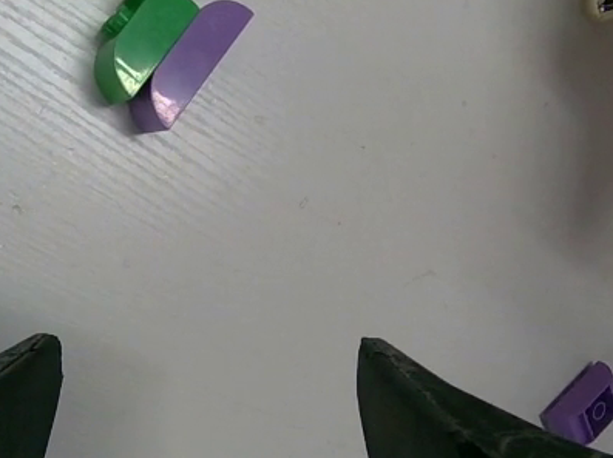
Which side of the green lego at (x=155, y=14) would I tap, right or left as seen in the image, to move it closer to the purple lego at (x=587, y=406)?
left
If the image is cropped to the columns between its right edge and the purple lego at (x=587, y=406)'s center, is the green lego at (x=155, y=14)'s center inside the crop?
no
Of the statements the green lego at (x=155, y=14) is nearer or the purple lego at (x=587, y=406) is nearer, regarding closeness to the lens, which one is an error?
the purple lego is nearer
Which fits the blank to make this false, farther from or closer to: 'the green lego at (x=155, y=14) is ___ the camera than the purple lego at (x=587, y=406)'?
farther from
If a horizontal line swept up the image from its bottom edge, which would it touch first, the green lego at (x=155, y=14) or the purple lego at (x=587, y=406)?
the purple lego
